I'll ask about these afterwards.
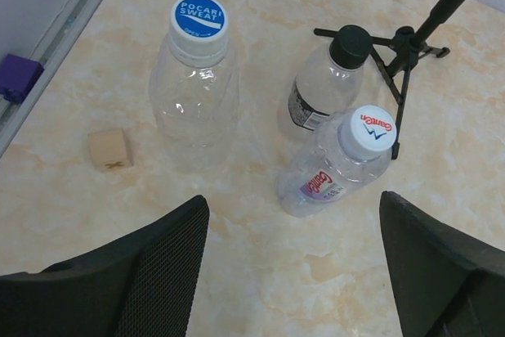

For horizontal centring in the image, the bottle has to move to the left.
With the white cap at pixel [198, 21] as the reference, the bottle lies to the right in the picture.
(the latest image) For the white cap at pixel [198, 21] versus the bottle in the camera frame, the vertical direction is up.
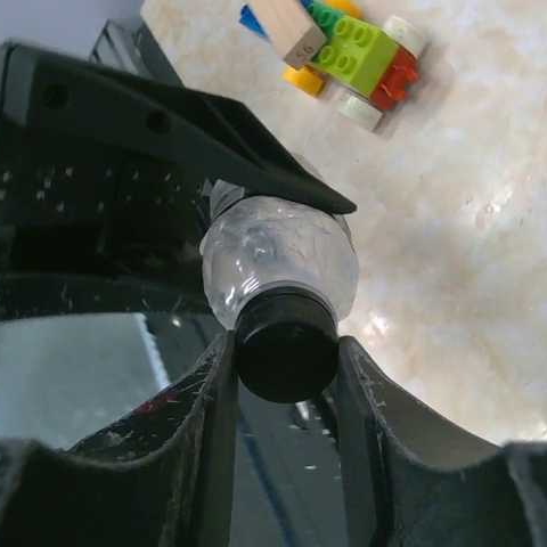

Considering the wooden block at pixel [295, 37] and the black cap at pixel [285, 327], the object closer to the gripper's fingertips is the black cap.
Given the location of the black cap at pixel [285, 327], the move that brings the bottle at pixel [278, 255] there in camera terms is 0.3 cm right, 2.0 cm down and 2.8 cm back.
